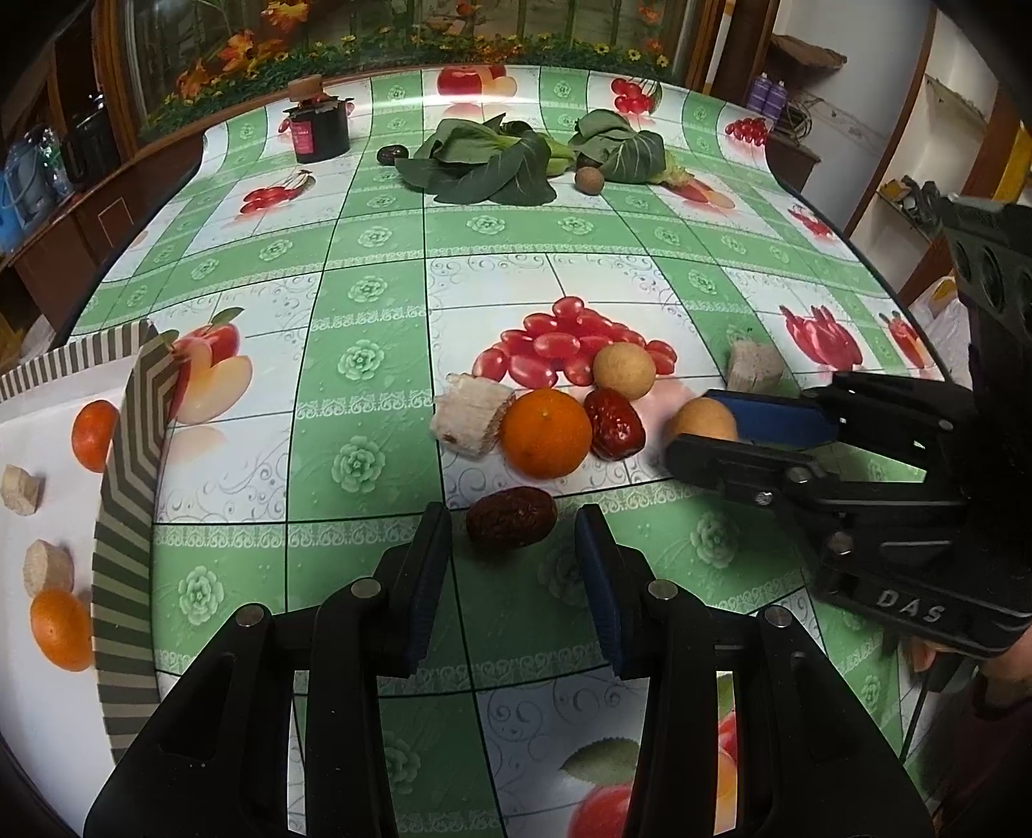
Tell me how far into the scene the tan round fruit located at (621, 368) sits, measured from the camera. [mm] approximately 144 mm
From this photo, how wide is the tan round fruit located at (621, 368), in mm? approximately 25 mm
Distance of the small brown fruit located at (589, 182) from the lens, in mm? approximately 255 mm
